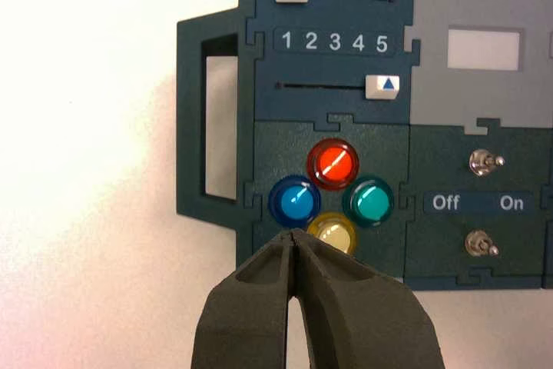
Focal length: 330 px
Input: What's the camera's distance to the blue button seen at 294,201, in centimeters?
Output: 20.0 centimeters
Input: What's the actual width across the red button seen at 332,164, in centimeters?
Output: 3.2 centimeters
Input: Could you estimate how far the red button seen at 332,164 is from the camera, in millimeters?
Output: 200 millimeters
